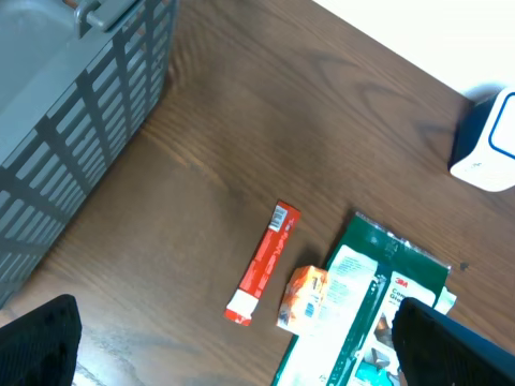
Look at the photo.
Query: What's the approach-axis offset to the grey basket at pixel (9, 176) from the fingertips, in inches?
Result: Around 4.5 inches forward.
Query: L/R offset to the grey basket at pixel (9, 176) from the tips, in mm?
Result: About 134 millimetres to the left.
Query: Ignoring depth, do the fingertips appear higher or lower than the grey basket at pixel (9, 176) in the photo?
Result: The fingertips are lower in the photo.
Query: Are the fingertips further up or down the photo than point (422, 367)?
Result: In the photo, the fingertips appear further up.
